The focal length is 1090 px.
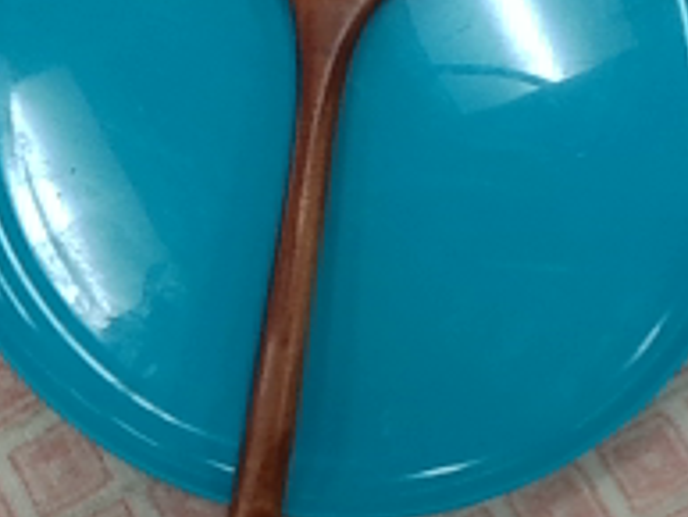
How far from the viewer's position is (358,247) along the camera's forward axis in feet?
0.753

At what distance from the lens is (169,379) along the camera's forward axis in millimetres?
228

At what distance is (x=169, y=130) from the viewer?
23.0cm

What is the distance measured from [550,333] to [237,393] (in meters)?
0.067

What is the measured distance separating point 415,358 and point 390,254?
0.074ft

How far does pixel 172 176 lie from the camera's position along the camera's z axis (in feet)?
0.754

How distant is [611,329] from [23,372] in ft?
0.399

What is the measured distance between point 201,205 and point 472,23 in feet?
0.224

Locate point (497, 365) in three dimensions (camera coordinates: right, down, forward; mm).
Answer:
(32, 23, 228)

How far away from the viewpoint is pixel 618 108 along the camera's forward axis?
0.228m

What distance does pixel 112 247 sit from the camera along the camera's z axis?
22.9 centimetres

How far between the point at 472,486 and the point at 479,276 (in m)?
0.044

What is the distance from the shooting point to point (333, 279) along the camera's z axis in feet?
0.753

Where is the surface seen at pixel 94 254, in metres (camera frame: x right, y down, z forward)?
(-0.052, -0.001, 0.229)

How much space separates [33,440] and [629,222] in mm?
136

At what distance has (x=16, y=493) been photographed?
0.775 ft

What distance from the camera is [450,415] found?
0.227 meters

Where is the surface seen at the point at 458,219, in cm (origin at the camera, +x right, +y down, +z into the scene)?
(2.4, -0.8, 22.9)
